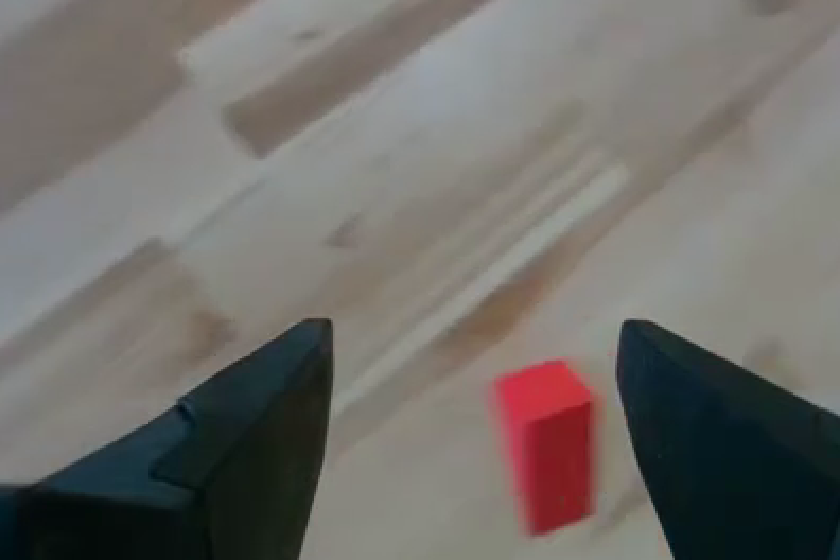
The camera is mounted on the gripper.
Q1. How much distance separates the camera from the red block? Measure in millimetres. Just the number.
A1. 256

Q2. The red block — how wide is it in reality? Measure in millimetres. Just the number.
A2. 33

